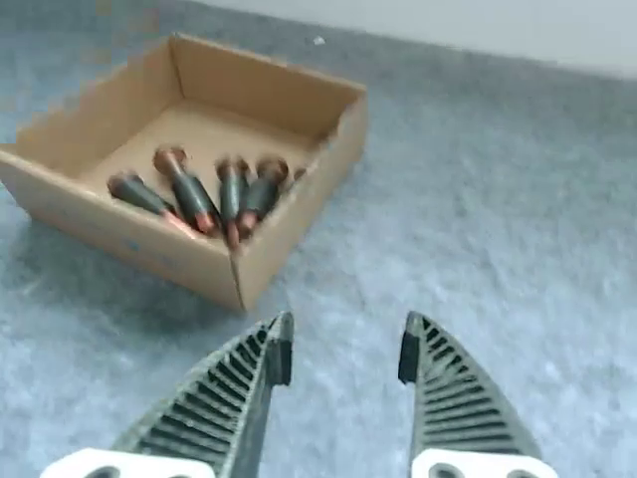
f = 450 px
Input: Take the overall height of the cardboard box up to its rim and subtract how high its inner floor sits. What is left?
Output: About 51 millimetres.
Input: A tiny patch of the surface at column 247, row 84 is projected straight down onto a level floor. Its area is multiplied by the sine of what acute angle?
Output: About 1 degree.
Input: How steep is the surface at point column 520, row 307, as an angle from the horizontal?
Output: About 0 degrees.
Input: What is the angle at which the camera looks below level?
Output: About 49 degrees.
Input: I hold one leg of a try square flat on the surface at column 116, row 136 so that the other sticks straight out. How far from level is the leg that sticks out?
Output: About 0 degrees.
